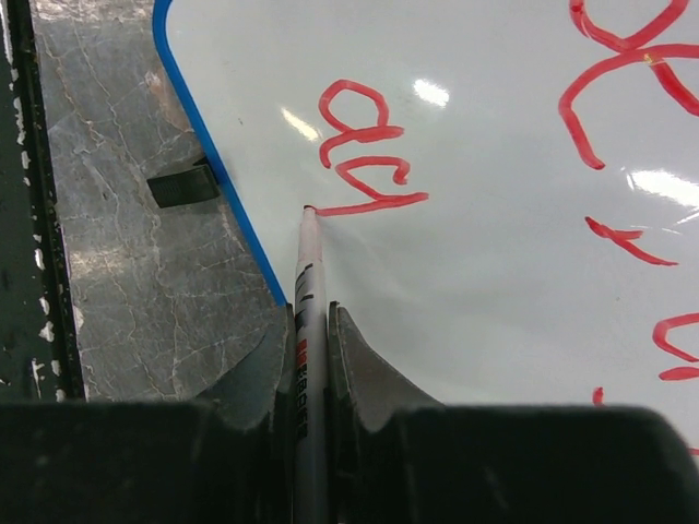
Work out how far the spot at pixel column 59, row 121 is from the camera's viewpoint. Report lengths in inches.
7.2 inches
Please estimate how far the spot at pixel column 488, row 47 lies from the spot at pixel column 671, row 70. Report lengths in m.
0.044 meters
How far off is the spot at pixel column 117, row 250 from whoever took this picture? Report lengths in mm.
201 millimeters
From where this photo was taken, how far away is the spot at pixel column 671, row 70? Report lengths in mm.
122 millimeters
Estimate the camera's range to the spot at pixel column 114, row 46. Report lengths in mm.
184 millimeters
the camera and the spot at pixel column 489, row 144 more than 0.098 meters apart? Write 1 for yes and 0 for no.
1
